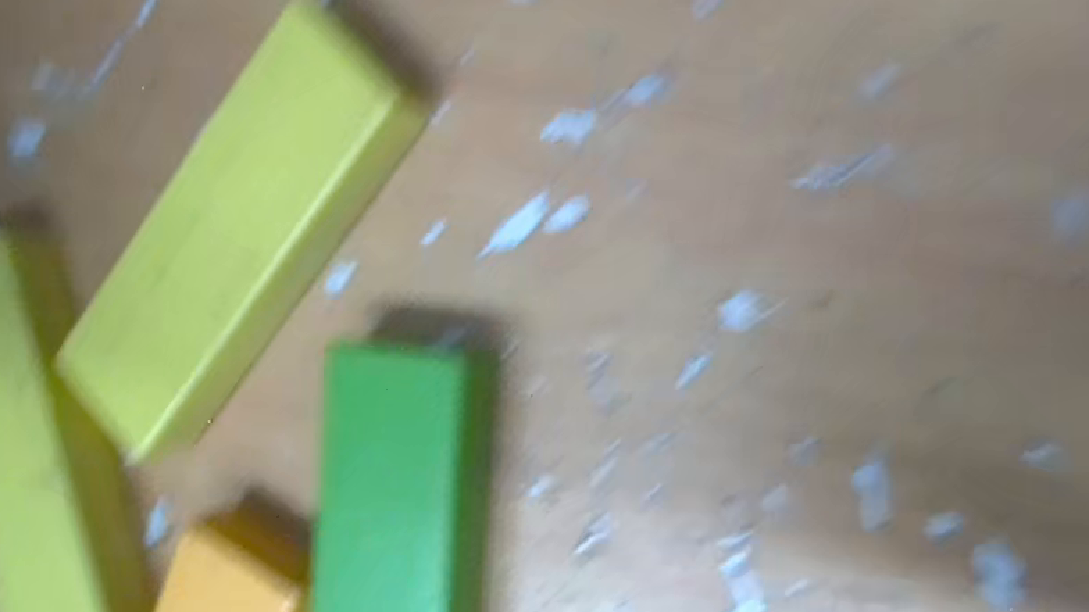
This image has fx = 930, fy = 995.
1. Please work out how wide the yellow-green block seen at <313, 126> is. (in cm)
3.3
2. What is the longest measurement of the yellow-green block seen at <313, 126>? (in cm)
9.2
